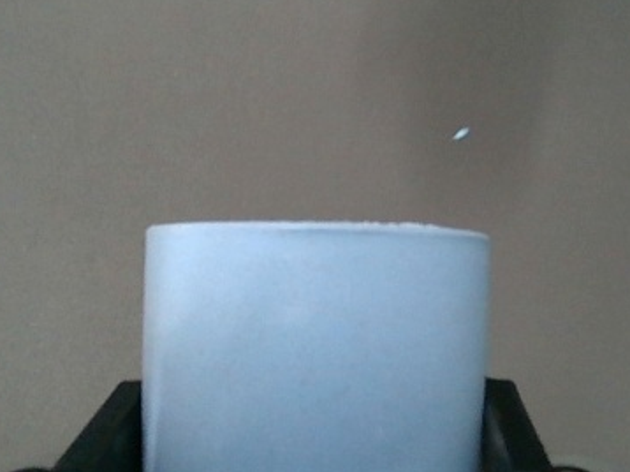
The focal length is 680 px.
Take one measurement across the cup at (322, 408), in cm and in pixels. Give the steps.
Real size ≈ 6.4 cm
Edge pixels: (143, 408), (481, 408)
Apparent size = 481 - 143 = 338 px
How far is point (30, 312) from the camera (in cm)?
37.9
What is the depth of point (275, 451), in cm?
11.2
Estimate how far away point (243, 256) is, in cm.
11.3
